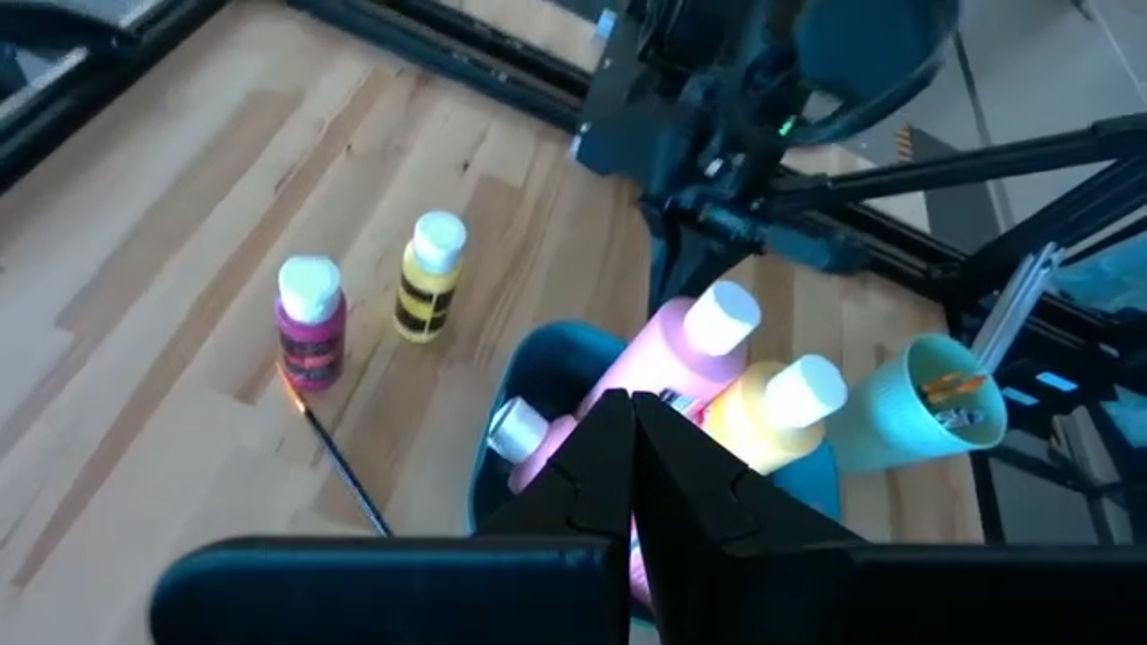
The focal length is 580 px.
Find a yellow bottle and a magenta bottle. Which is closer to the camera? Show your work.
Yellow bottle: at (432, 257), depth ≈ 31.1 cm
Magenta bottle: at (312, 301), depth ≈ 27.1 cm
Comparison: 27.1 < 31.1
Closer to the camera: magenta bottle
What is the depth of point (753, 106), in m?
0.301
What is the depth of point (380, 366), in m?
0.366
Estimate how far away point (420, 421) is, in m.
0.357
